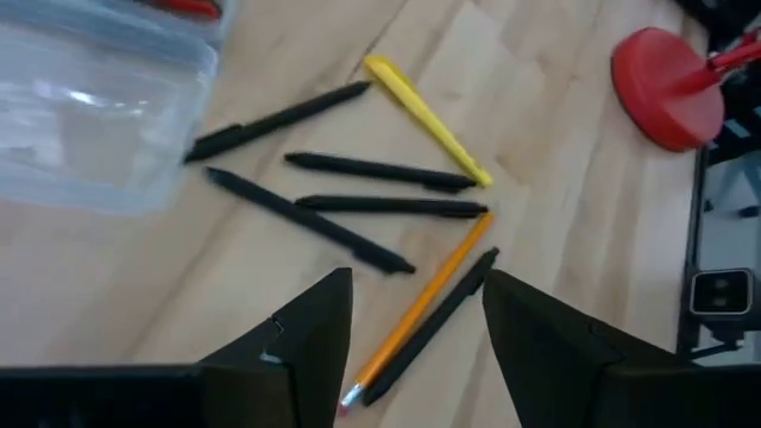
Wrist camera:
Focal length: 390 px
Q: What is the remaining forward travel for the fingers to reach the yellow pen at pixel <382, 67>, in millimeters? Tell me briefly.
A: 266 mm in the pointing direction.
Q: How should I move, left or right, to get my gripper in line with the black pen at pixel <231, 137>? Answer in a sentence.
A: It's left for the black pen at pixel <231, 137>.
Q: how much do we shift the wrist sideways to center the fingers on the yellow pen at pixel <382, 67>
In millimeters, please. Tell me briefly.
A: Close to 13 mm to the left.
Q: Under 80 mm from my fingertips to the orange pencil at pixel <406, 327>? Yes or no?
A: no
